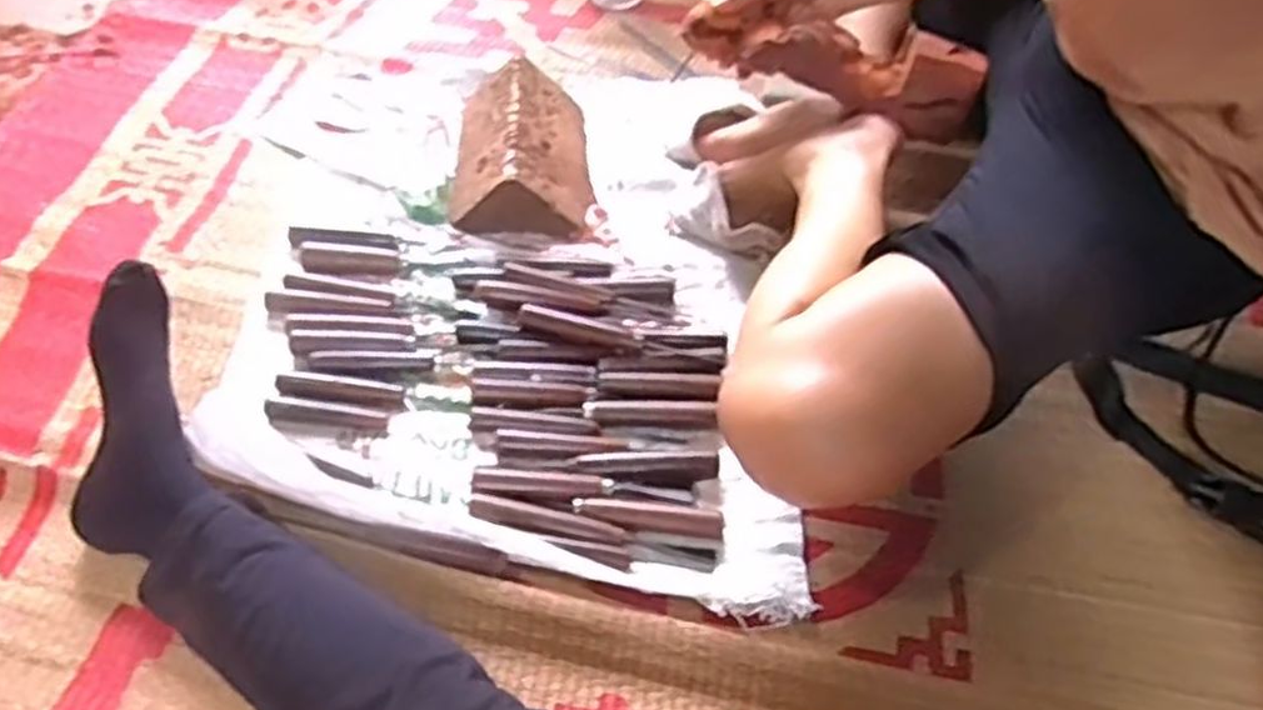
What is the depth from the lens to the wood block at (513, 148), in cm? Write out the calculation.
Edges: (521, 57), (521, 234)
Actual size across the line of sight ≈ 18.1 cm
Size in the image = 234 - 57 = 177 px
Focal length ≈ 970 px
Distance = focal length · actual size / size in the image = 970 · 18.1 / 177 = 99.2 cm
